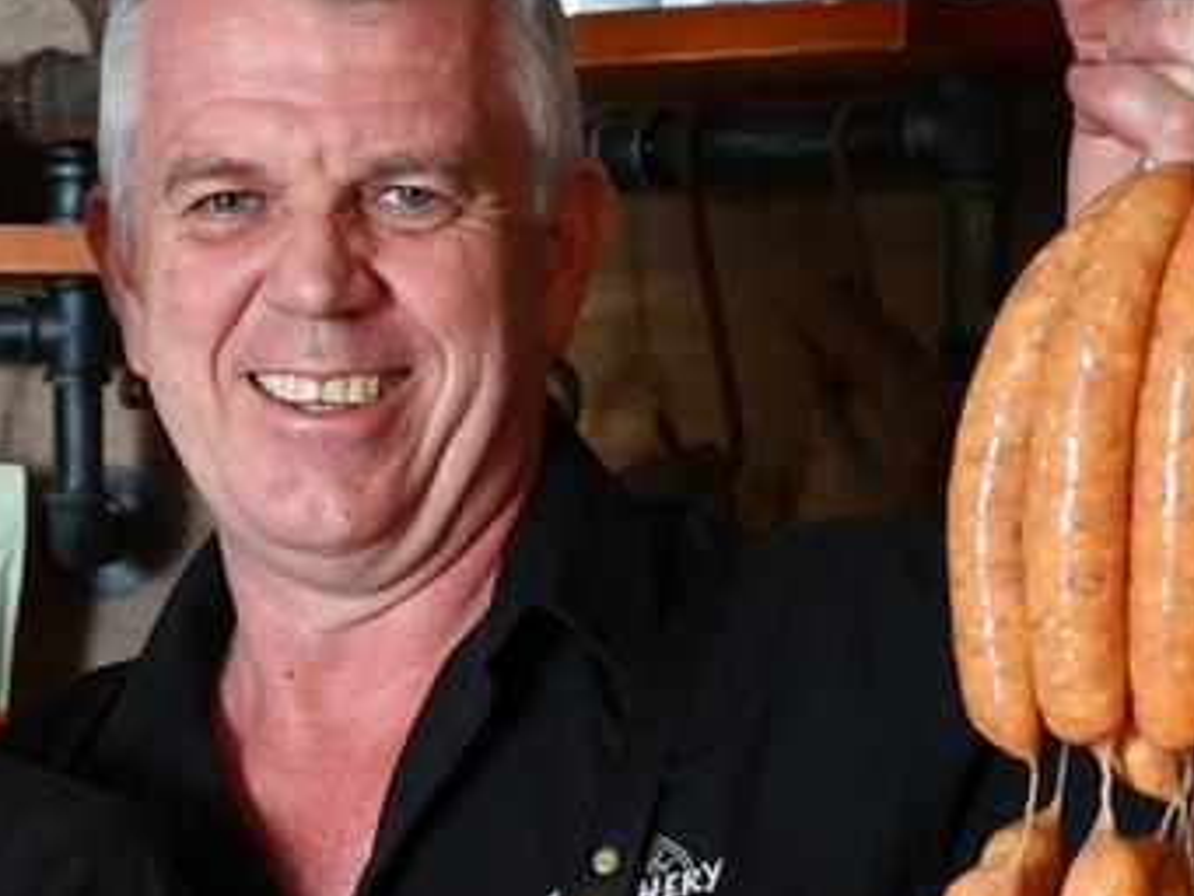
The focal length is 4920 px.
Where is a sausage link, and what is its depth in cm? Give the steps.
Location: (1097, 460)
Edges: (1062, 733), (1132, 180)
Size in the image = sqrt((1132 - 1062)**2 + (733 - 180)**2) = 557 px
Actual size ~ 15.3 cm
Distance = focal length * actual size / size in the image = 4920 * 15.3 / 557 = 135.1 cm
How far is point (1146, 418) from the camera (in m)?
1.35
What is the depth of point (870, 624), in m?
1.95
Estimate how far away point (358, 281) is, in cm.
197.5
